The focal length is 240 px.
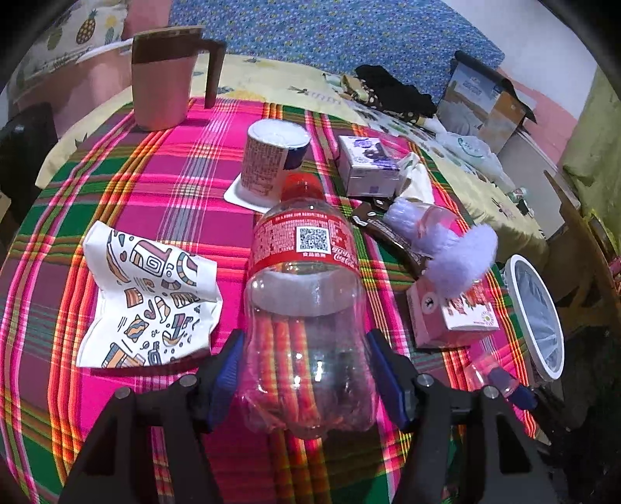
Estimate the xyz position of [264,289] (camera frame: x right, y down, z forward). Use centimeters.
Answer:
(-1.8, 0.7, 9.7)

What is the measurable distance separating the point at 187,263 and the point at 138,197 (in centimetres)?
11.7

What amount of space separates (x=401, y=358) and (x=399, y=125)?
3.146ft

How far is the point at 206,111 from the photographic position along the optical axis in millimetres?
259

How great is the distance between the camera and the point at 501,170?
0.80m

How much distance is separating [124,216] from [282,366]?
16.5 cm

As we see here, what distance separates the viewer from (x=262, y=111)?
290 mm

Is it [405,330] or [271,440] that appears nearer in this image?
[271,440]

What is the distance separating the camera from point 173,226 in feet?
0.50

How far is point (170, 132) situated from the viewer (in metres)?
0.21

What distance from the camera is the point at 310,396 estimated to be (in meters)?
0.08

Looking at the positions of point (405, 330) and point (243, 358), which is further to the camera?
point (405, 330)

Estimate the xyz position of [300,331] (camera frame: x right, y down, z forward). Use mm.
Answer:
(-3, 22, 86)

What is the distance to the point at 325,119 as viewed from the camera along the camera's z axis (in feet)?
1.06

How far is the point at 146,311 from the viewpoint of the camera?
0.342 feet

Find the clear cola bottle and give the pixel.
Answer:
(306, 279)

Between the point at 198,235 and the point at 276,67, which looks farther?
the point at 276,67

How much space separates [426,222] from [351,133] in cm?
22.6
